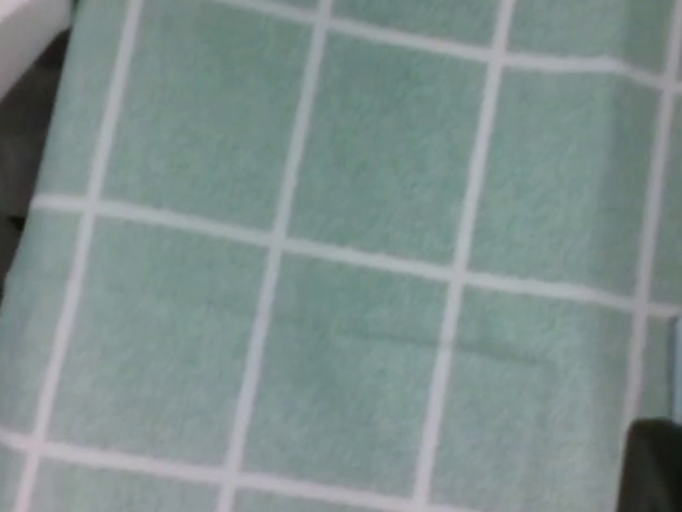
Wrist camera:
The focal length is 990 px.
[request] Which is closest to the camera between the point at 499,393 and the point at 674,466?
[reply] The point at 674,466
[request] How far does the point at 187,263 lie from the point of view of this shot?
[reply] Approximately 220 mm
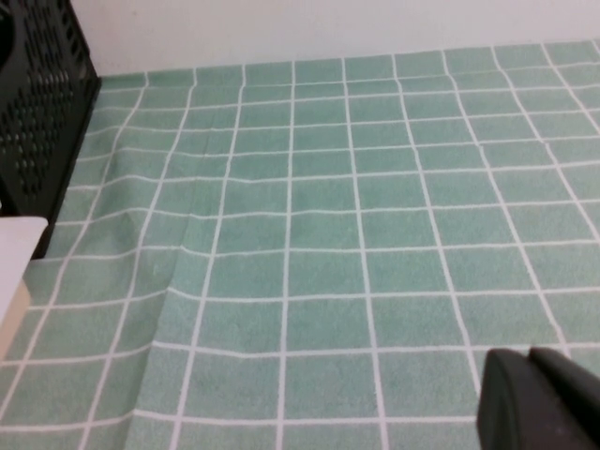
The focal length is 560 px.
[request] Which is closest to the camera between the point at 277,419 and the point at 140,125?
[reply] The point at 277,419
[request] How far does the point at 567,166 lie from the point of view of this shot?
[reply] Approximately 401 mm
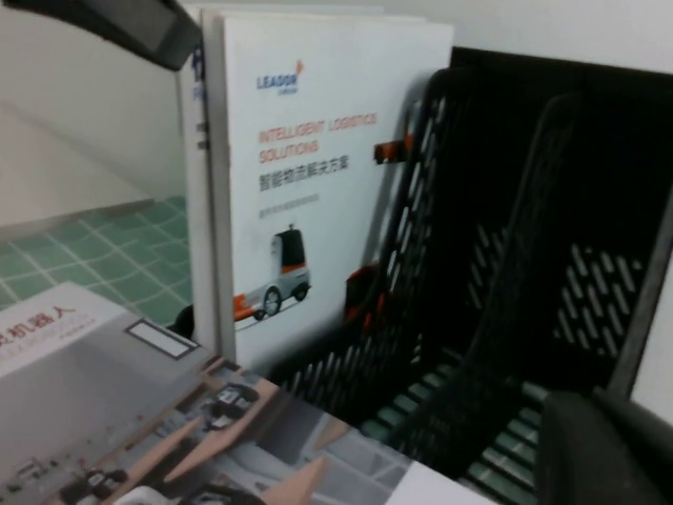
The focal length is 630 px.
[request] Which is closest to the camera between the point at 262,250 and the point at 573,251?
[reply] The point at 262,250
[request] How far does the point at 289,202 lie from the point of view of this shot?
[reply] Approximately 405 mm
